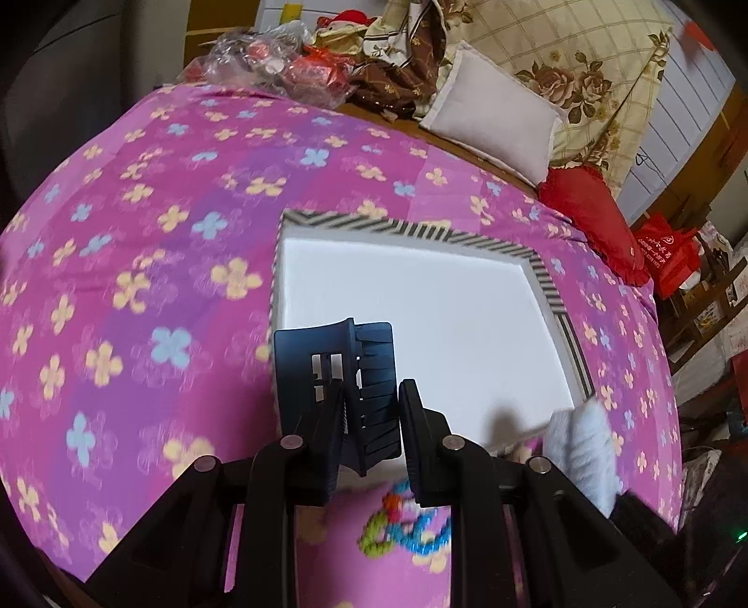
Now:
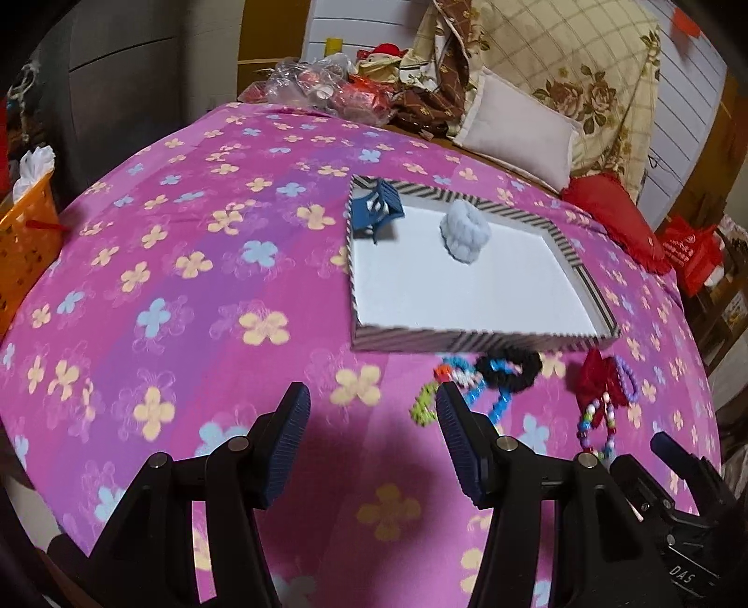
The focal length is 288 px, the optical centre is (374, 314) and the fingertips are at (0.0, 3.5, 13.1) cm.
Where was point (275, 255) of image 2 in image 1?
[189, 348]
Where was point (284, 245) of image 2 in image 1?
[197, 328]
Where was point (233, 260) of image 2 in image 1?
[142, 360]
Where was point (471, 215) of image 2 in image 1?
[438, 249]
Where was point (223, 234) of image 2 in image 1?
[128, 312]
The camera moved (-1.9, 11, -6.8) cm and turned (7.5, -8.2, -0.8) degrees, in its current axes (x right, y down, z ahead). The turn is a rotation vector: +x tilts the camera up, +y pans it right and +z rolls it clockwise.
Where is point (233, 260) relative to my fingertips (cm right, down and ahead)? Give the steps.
In image 1: (142, 360)
Lens distortion: too large to triangulate
Depth ≈ 25.9 cm
Right of the camera ≈ -14.1 cm
Down from the camera ≈ -5.4 cm
From the fingertips = (right, down, depth) - fingertips = (-14.1, -5.4, 25.9) - (0.0, 3.5, 13.1) = (-14.1, -8.9, 12.8) cm
Between the fingers? no
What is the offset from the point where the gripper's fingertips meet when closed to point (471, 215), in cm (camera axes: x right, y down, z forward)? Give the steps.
In image 1: (438, 249)
Lens distortion: too large to triangulate
Depth ≈ 31.0 cm
Right of the camera ≈ 11.4 cm
Down from the camera ≈ -11.6 cm
From the fingertips = (right, down, depth) - fingertips = (11.4, -11.6, 31.0) - (0.0, 3.5, 13.1) = (11.4, -15.1, 17.9) cm
Between the fingers? no
